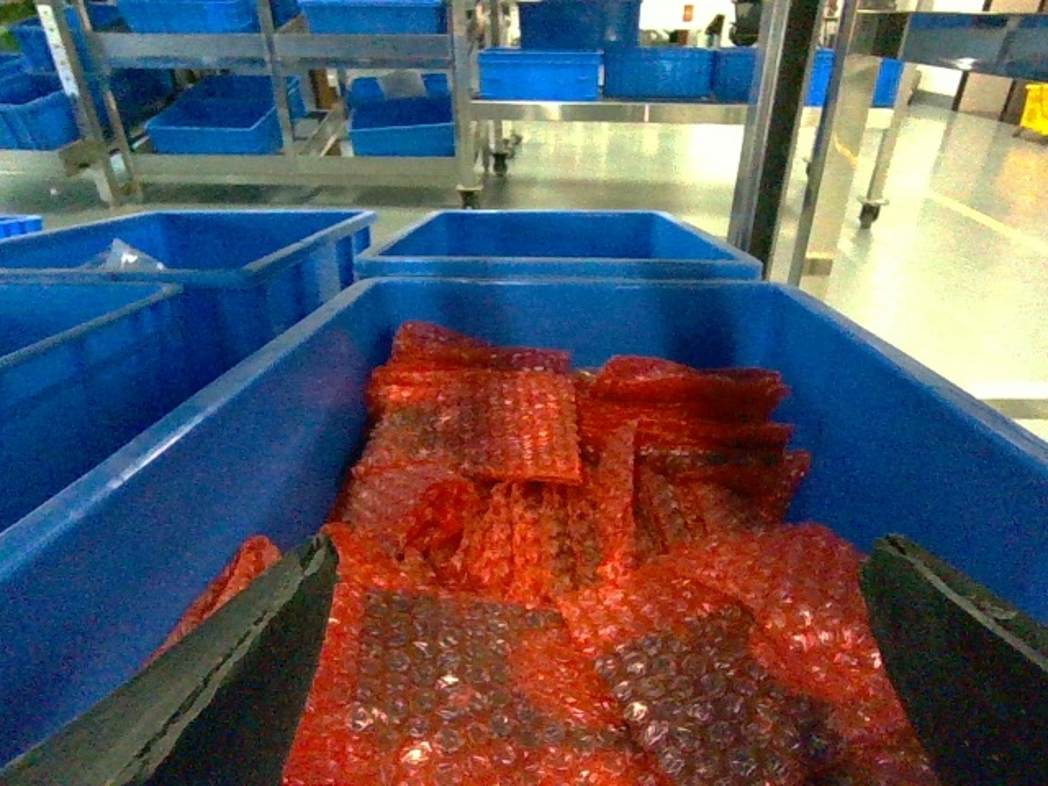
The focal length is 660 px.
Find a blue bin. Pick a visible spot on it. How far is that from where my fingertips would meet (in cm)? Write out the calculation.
Where the fingertips would meet: at (595, 553), depth: about 10.1 cm
Blue bin: at (456, 244), depth: about 95.8 cm
Forward = object depth - fingertip depth = 95.8 - 10.1 = 85.7 cm
Right of the fingertips: about -12.7 cm
Down from the fingertips: about -25.7 cm
Straight-line distance = sqrt(forward^2 + right^2 + down^2) = sqrt(85.7^2 + (-12.7)^2 + (-25.7)^2) = 90.4 cm
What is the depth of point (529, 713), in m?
0.221
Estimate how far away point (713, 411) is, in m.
0.461
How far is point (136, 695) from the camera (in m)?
0.066
